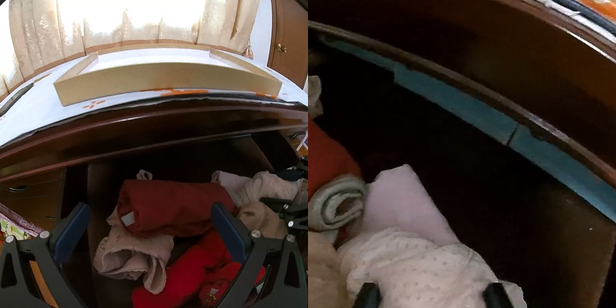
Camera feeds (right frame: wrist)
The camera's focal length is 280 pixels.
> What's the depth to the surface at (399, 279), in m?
It's roughly 0.100 metres from the lens.
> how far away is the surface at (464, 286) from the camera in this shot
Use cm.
It's roughly 10.3 centimetres from the lens.
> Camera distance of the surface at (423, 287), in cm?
Looks like 9.8 centimetres.
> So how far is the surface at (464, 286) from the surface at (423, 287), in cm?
Around 1.7 centimetres, point to point.
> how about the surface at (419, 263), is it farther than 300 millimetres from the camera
no
